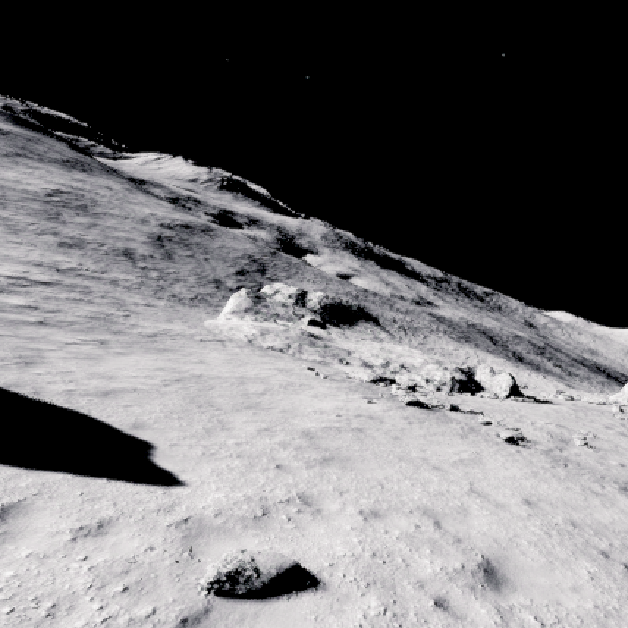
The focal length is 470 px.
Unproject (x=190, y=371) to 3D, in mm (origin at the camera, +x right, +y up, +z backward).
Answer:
(-4443, -2069, -16984)

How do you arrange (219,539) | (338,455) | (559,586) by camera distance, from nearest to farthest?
(219,539) → (559,586) → (338,455)

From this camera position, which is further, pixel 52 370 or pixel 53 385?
pixel 52 370

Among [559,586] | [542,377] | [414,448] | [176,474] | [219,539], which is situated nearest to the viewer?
[219,539]

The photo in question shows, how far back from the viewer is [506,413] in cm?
2360

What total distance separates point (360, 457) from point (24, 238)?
49.7m

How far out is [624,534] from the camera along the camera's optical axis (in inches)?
357

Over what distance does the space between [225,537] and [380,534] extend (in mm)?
2349

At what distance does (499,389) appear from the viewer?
33053 millimetres

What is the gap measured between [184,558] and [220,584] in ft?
2.43

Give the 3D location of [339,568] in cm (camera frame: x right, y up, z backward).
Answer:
(32, -312, -589)

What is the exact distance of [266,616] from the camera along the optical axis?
473 centimetres

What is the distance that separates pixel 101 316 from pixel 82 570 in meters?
22.7

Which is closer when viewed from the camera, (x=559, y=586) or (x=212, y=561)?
(x=212, y=561)

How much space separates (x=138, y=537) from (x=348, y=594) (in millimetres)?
2553

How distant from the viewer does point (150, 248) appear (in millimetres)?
67220

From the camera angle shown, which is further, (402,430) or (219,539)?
(402,430)

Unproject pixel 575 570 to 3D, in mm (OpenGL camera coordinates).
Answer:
(3875, -3783, -7058)

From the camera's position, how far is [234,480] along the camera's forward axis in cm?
808

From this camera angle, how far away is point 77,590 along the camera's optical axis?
182 inches

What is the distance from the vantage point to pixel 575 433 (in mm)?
20480

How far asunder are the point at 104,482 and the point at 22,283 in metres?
26.6

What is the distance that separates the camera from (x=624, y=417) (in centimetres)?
2889
